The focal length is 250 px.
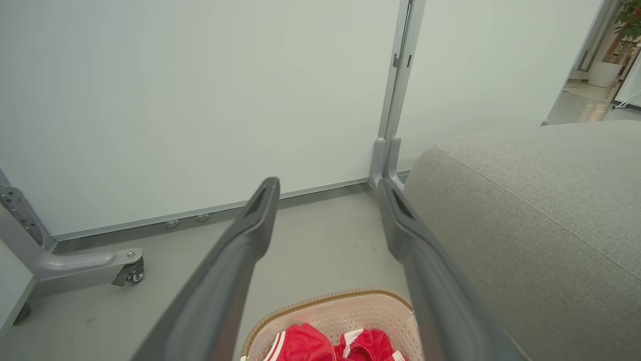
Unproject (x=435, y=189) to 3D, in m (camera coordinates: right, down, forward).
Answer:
(0.257, 0.037, 0.549)

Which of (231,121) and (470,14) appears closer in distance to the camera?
(231,121)

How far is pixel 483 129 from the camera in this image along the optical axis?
1.014 m

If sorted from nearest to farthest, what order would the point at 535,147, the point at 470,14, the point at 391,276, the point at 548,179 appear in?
the point at 548,179 < the point at 535,147 < the point at 391,276 < the point at 470,14

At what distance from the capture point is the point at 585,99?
9.182ft

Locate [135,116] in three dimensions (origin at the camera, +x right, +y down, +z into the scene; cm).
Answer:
(-41.3, -12.6, 53.7)

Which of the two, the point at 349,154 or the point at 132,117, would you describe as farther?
the point at 349,154

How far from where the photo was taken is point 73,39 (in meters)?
0.433

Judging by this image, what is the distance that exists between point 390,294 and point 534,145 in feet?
1.483

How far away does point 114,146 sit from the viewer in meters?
0.548

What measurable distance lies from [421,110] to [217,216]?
0.771 metres

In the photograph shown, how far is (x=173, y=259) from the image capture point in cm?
65.1

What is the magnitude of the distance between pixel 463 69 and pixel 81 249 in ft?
4.219

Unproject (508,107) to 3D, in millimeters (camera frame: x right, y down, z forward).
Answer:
(785, -276, 1006)

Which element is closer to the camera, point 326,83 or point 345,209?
point 326,83

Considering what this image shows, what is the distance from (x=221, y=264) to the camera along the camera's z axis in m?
0.067

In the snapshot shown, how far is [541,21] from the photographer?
84.0 cm

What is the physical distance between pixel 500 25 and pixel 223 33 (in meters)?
0.863

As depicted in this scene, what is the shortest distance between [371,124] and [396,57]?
20.5 cm

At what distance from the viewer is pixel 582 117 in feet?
7.025

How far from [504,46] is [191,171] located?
3.585ft

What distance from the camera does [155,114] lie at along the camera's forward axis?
0.551 meters

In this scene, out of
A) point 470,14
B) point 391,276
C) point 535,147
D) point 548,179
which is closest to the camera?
point 548,179
